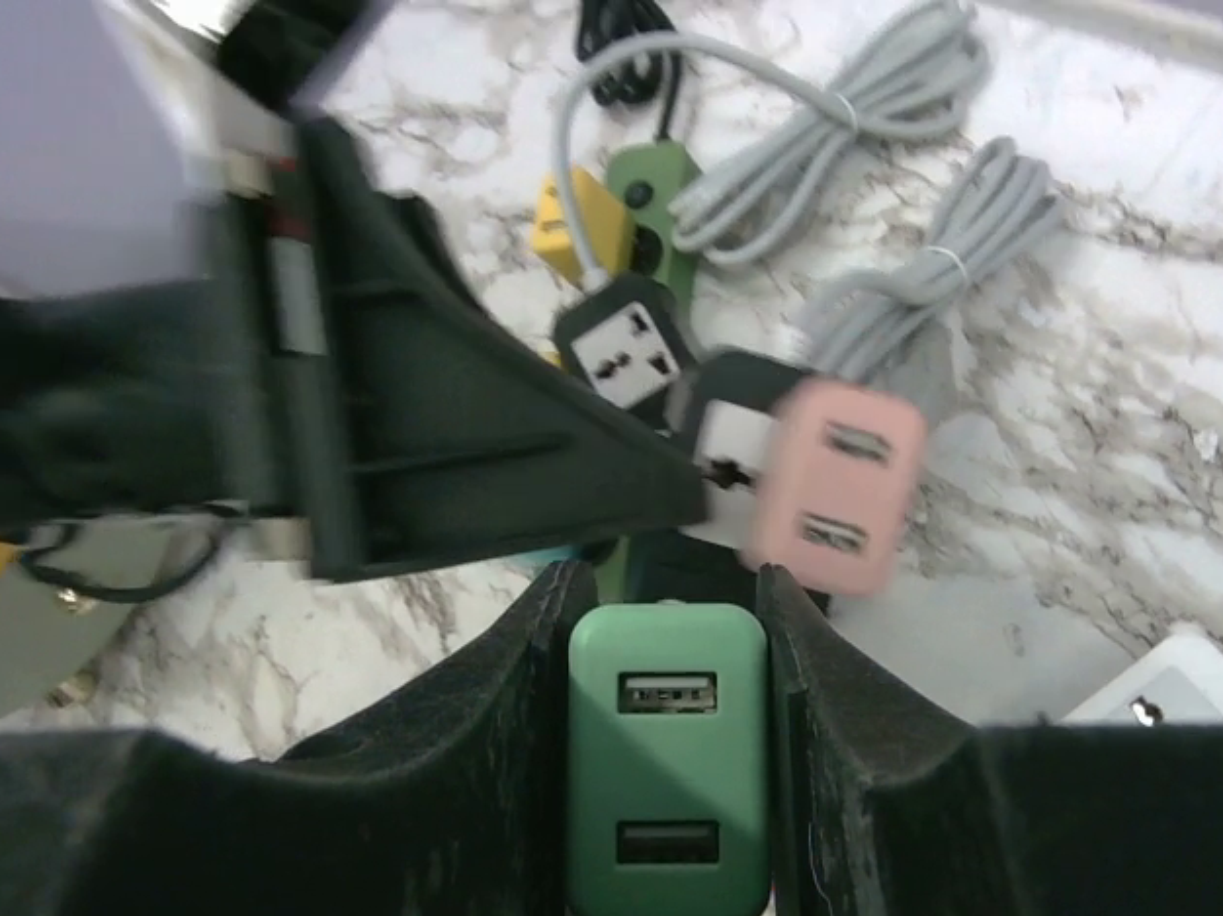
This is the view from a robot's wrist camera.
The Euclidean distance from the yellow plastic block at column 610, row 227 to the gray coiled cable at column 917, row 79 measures 15.8 centimetres.
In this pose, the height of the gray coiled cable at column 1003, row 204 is 3.2 centimetres.
